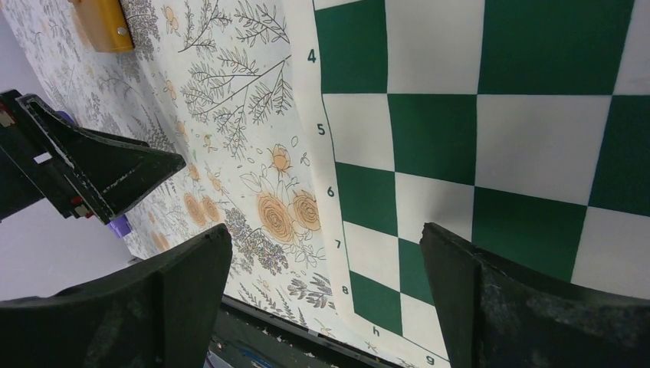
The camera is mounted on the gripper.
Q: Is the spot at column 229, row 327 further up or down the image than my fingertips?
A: down
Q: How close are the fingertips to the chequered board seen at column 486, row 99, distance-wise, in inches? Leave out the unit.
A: 3.2
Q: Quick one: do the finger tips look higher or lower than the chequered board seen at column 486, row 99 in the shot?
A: lower
